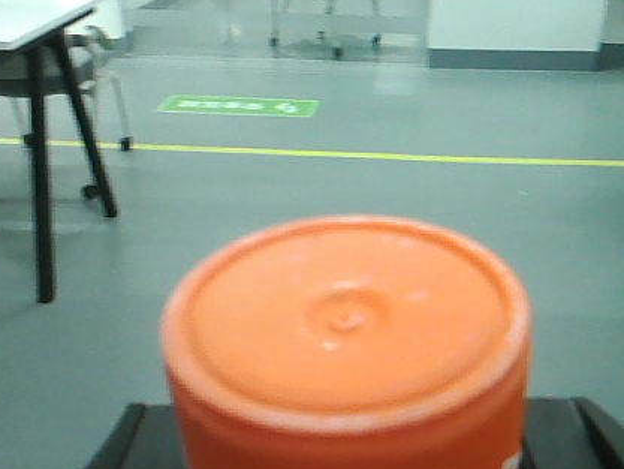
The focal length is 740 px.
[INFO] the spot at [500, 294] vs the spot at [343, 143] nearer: The spot at [500, 294].
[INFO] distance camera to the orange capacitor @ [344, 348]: 7.8 centimetres.
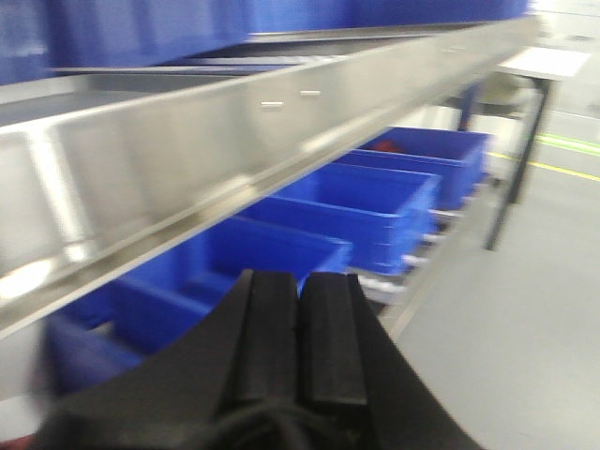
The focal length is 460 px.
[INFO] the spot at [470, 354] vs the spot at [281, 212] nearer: The spot at [281, 212].
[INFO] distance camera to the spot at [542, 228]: 217.8 centimetres.
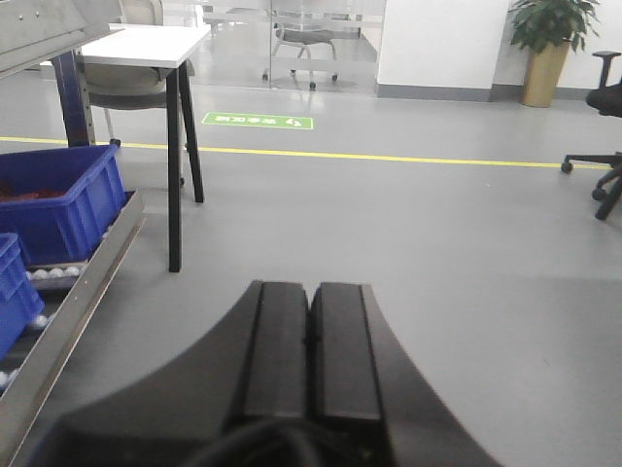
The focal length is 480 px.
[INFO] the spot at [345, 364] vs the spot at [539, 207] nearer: The spot at [345, 364].
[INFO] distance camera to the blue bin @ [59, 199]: 105.5 centimetres.
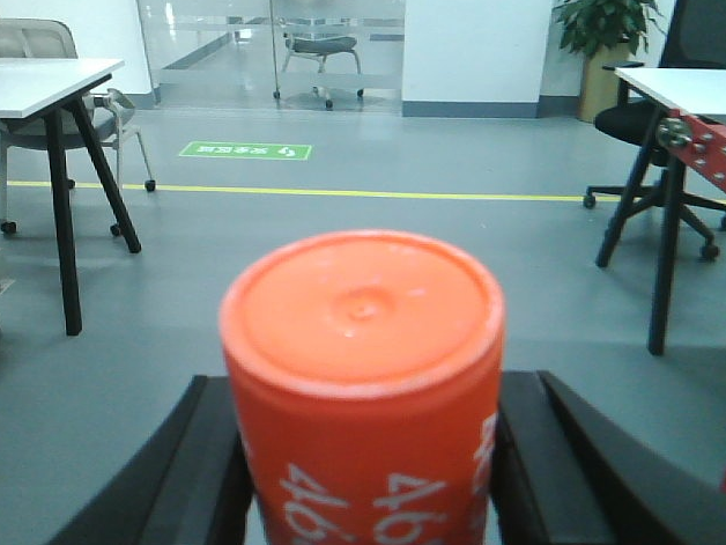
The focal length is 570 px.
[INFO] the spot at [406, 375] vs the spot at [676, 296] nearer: The spot at [406, 375].
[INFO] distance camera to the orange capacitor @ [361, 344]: 7.8 centimetres.
